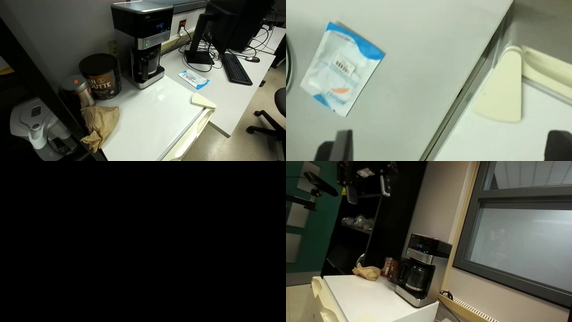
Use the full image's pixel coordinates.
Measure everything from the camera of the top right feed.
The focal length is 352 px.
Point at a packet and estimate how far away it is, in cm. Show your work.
Location: (343, 68)
Endpoints: (315, 53), (366, 85)
Size in pixels = √((366 - 315)² + (85 - 53)²) = 60 px
Actual size ≈ 14.7 cm
Distance from the camera = focal length · actual size / size in pixels = 352 · 14.7 / 60 = 86.2 cm
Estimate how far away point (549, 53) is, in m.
0.534
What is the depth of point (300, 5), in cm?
81.7
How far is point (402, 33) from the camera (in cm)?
75.0
